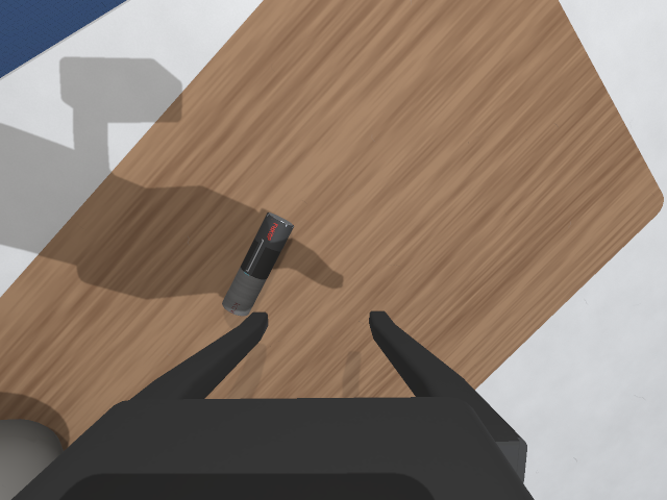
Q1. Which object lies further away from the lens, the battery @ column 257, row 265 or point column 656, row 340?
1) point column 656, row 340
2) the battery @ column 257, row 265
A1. 1) point column 656, row 340

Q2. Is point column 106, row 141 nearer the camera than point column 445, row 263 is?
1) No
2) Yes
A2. 2) Yes

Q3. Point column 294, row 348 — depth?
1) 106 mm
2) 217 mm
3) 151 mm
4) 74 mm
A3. 2) 217 mm

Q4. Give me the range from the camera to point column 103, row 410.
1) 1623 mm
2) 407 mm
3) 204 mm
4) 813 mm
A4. 3) 204 mm

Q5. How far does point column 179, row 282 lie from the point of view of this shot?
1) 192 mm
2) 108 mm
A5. 1) 192 mm

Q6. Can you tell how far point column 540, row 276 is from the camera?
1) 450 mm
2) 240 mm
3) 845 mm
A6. 2) 240 mm

